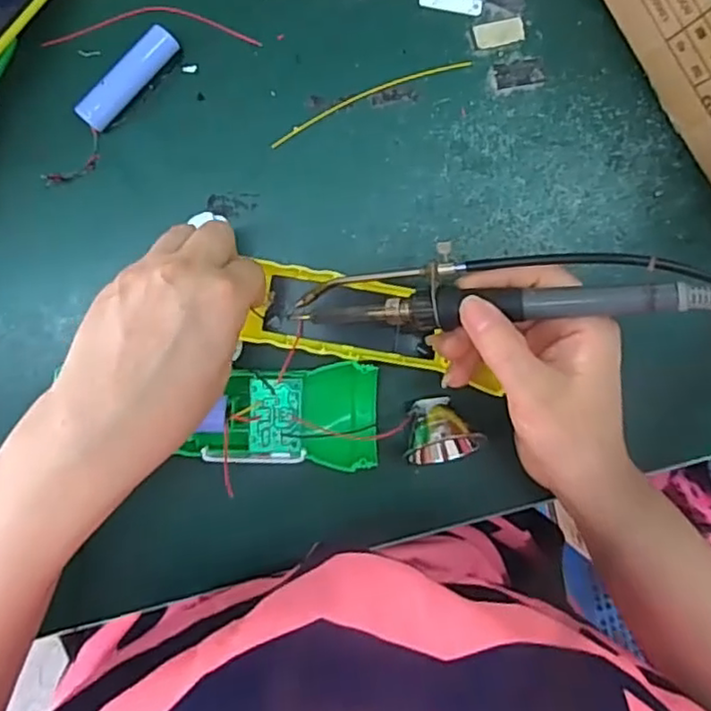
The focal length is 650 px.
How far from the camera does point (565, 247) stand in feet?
1.22

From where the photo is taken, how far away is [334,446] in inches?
13.91

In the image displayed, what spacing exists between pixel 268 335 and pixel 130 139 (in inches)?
5.33

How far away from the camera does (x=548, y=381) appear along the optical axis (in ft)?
0.98

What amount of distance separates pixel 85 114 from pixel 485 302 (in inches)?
9.10

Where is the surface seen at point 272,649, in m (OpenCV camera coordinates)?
(-0.030, 0.098, 0.261)

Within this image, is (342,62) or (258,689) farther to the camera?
(342,62)

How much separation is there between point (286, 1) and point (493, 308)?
215 millimetres

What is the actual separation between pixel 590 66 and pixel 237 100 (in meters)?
0.21

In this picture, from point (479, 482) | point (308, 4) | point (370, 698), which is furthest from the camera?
point (479, 482)

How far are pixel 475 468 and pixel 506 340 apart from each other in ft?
0.42

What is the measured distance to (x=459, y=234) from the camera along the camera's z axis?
0.37 metres

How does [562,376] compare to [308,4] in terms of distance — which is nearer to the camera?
[562,376]

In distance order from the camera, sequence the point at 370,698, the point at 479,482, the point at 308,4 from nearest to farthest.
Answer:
the point at 370,698
the point at 308,4
the point at 479,482

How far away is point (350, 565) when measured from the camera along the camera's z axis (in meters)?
0.30

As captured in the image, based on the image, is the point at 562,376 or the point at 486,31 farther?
the point at 486,31

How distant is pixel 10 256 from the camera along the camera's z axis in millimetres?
347

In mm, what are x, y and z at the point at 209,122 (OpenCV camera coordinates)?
(-83, -134, 349)

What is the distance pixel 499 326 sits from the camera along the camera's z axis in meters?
0.30

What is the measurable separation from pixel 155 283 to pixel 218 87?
0.484 feet

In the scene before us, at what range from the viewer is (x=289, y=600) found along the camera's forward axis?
11.15 inches

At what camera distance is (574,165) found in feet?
1.21

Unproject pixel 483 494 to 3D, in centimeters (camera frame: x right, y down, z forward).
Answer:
(7.3, 7.2, 40.4)
